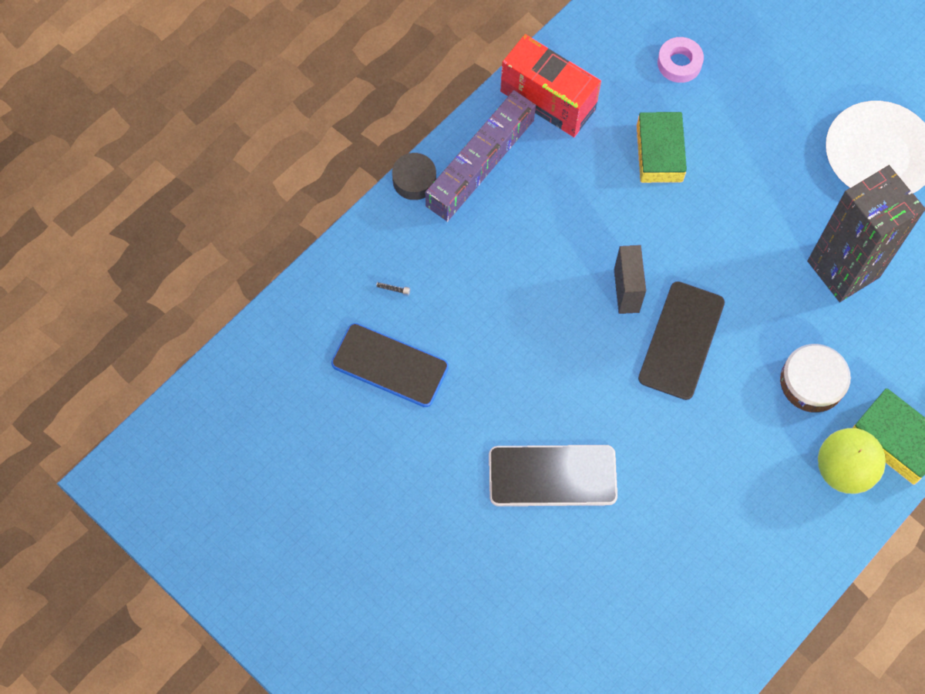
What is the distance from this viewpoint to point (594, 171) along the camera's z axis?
6.818 feet

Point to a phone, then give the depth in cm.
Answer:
[681, 340], 198.1 cm

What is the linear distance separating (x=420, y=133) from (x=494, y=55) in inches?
8.62

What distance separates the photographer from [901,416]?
1916 millimetres

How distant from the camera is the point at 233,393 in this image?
1958mm

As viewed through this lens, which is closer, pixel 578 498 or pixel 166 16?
pixel 578 498

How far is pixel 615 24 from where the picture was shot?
7.095 feet

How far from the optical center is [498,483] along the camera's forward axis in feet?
6.267

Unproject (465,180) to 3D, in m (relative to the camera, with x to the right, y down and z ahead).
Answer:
(0.005, -0.222, 2.020)

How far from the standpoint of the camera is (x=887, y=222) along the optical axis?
1822 mm

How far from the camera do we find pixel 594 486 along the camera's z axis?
75.17 inches

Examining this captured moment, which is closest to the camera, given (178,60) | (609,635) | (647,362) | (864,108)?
(609,635)

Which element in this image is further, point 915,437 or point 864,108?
point 864,108

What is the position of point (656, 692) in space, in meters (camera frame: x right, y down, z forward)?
(0.234, 0.418, 1.827)

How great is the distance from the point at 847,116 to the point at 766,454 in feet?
1.657

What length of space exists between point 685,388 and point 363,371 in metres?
0.418

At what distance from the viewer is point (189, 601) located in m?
1.861

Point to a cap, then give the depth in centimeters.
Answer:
(413, 175), 204.6 centimeters

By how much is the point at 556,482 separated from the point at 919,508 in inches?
36.55
